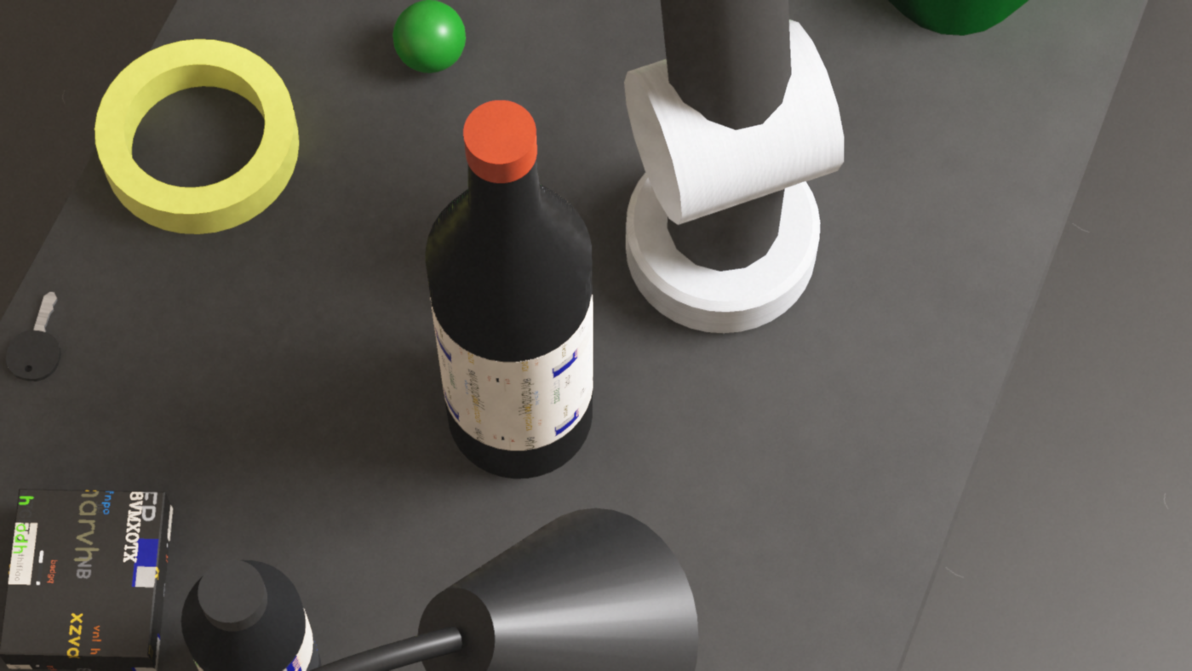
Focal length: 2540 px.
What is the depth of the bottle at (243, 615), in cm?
115.8
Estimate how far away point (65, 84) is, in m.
2.114
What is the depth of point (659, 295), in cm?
132.4
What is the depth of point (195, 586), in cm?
118.7
